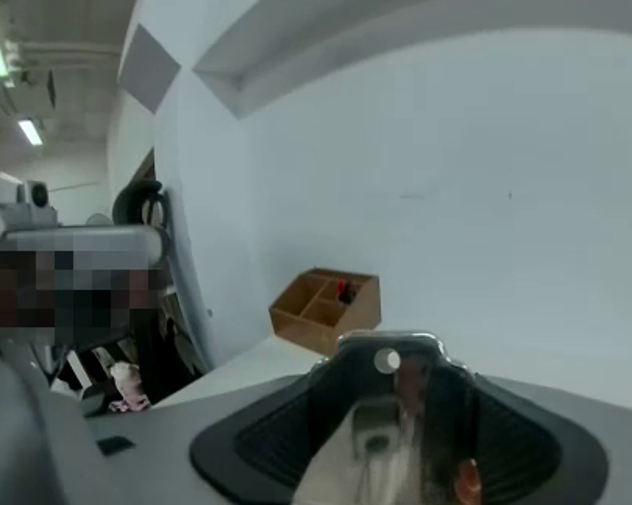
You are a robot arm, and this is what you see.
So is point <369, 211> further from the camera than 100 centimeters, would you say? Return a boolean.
false
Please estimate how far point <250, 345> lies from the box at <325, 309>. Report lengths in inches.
Best guess: 19.6 inches.
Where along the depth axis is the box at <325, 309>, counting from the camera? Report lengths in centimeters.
The camera is 48.1 centimeters from the box at <325, 309>.
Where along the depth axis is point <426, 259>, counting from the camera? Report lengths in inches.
It's roughly 16.4 inches from the lens.
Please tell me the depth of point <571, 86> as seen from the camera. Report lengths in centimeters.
It's roughly 17.5 centimeters from the lens.
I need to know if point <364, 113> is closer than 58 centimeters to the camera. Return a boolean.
true
